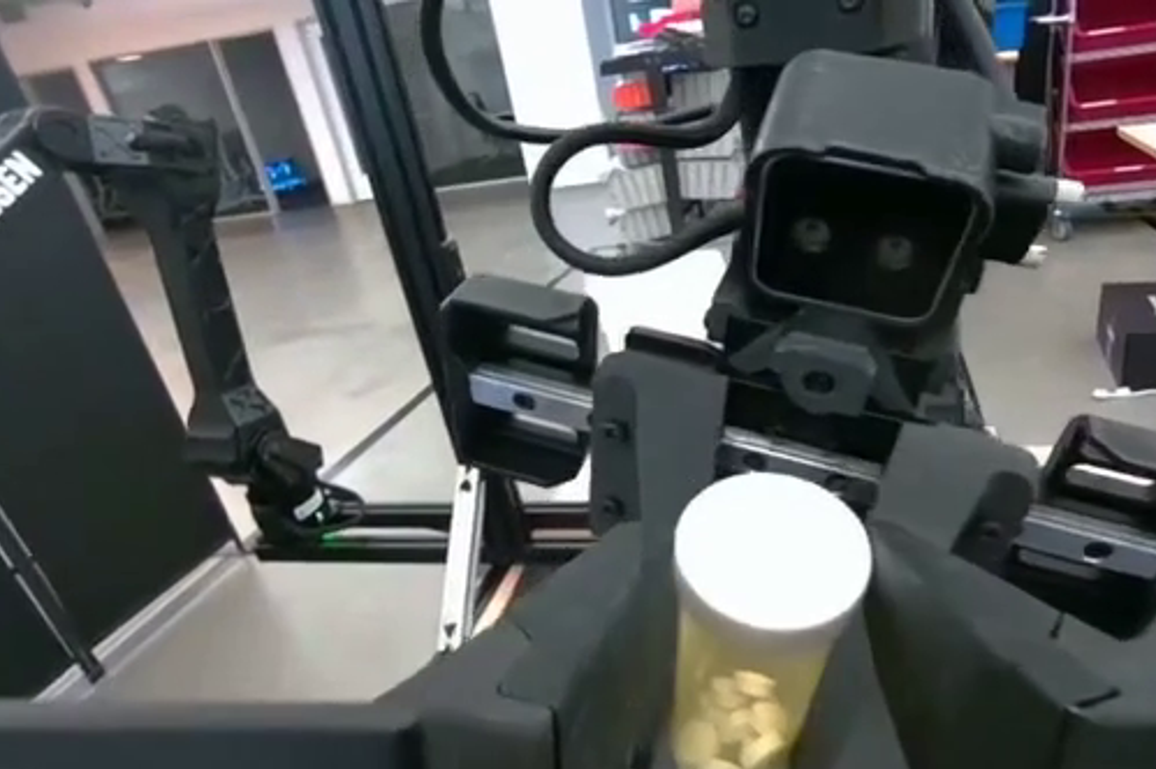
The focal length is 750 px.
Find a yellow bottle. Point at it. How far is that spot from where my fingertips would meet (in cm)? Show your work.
Where the fingertips would meet: pixel (752, 549), depth: about 10.9 cm
Yellow bottle: pixel (772, 536), depth: about 10.2 cm
Forward = object depth - fingertip depth = 10.2 - 10.9 = -0.7 cm
Right of the fingertips: about 0.2 cm
Down from the fingertips: about -0.3 cm
Straight-line distance = sqrt(forward^2 + right^2 + down^2) = sqrt((-0.7)^2 + 0.2^2 + (-0.3)^2) = 0.8 cm
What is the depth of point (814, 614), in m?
0.09
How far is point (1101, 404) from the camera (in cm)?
244.3
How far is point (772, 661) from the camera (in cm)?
9.9
